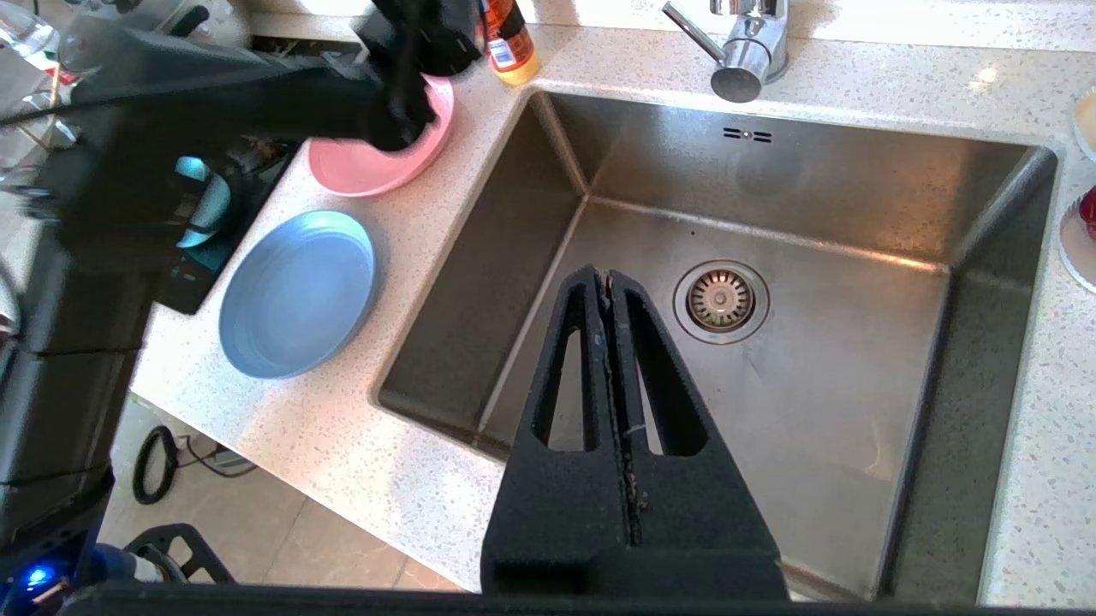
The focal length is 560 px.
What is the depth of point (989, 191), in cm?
49.1
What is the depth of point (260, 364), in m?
0.579
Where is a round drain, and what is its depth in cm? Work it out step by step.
Location: (721, 298)
Edge pixels: (675, 302), (768, 302)
Size in the image = 768 - 675 = 93 px
Actual size: about 11.0 cm
Depth = focal length * actual size / size in the image = 560 * 11.0 / 93 = 66.2 cm
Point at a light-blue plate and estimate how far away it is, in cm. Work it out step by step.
Location: (298, 296)
Edge pixels: (236, 367), (362, 227)
Size in the image = sqrt((362 - 236)^2 + (367 - 227)^2) = 188 px
Actual size: about 19.6 cm
Depth = focal length * actual size / size in the image = 560 * 19.6 / 188 = 58.4 cm
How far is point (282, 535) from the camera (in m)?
1.502
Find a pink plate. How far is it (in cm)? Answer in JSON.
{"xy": [355, 169], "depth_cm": 66.8}
